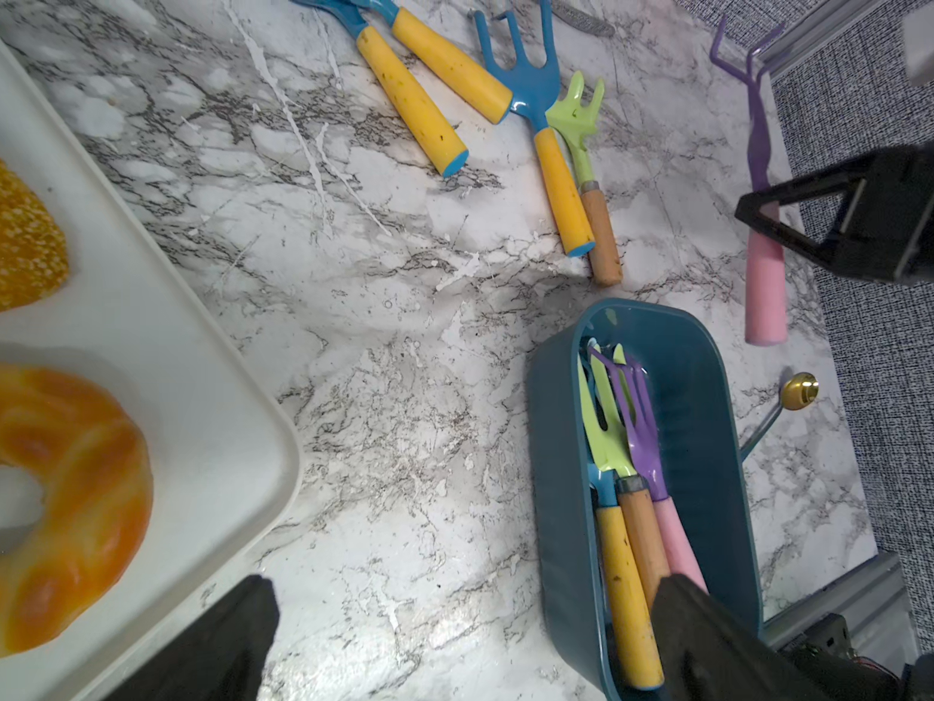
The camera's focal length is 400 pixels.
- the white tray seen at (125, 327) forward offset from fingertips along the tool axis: 11.5 cm
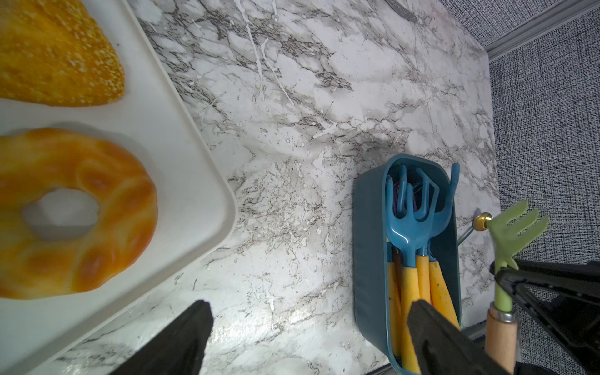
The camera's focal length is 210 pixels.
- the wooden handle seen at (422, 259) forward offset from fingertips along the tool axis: 14.4 cm
